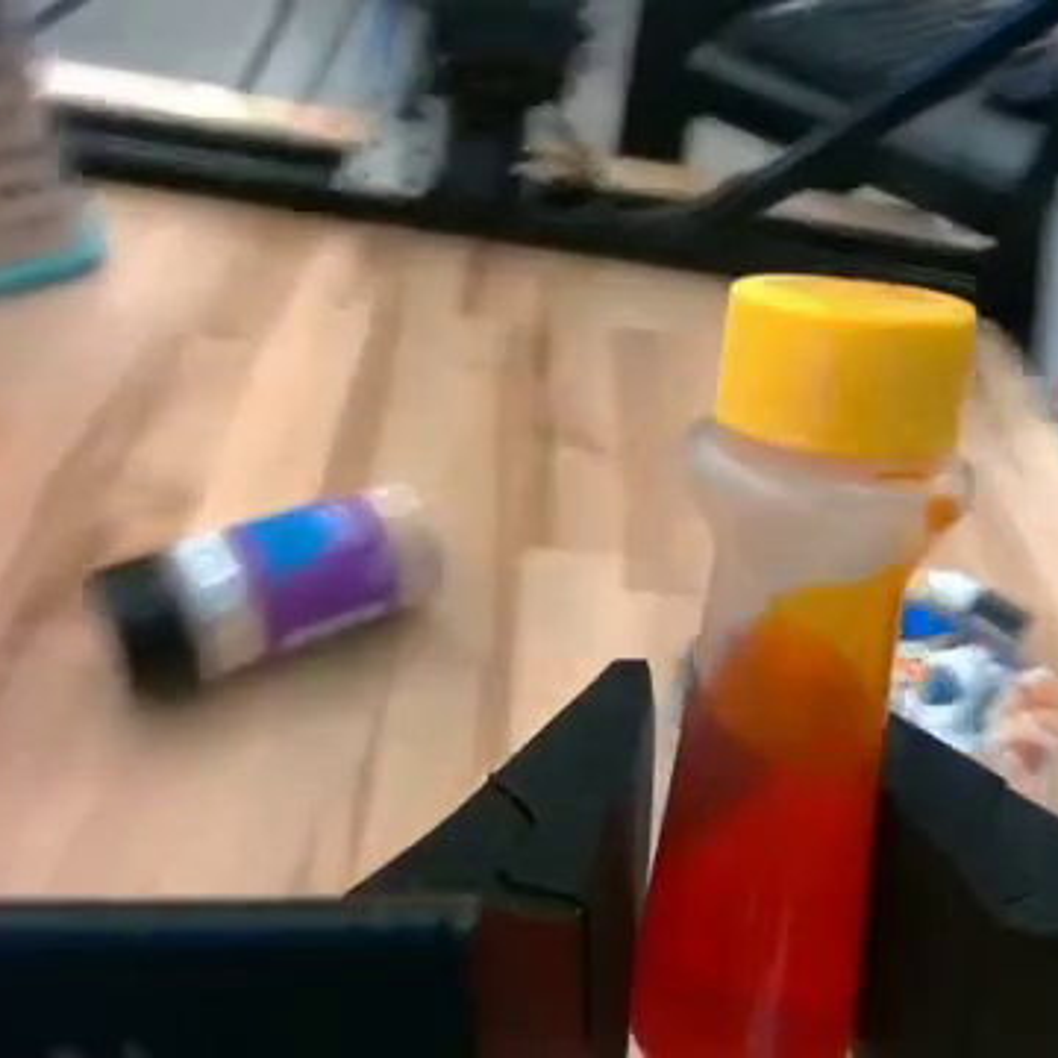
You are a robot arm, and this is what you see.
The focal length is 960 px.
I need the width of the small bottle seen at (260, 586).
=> About 4.3 centimetres
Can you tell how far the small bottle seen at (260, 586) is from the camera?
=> About 30.8 centimetres
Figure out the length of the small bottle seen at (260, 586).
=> About 10.5 centimetres
